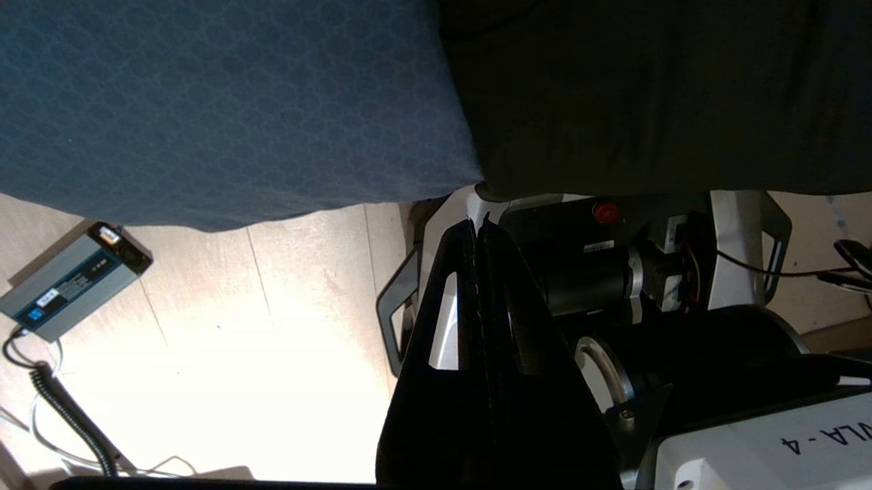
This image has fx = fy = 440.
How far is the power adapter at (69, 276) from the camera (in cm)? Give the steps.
Physical size: about 10.9 cm
Opposite edges: (53, 254), (95, 310)
Apparent size = sqrt((95 - 53)^2 + (310 - 254)^2) = 70 px
Distance = focal length * physical size / apparent size = 440 * 10.9 / 70 = 68.5 cm
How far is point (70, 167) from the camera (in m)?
0.15
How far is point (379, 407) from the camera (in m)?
0.98
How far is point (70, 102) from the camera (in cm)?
13.5
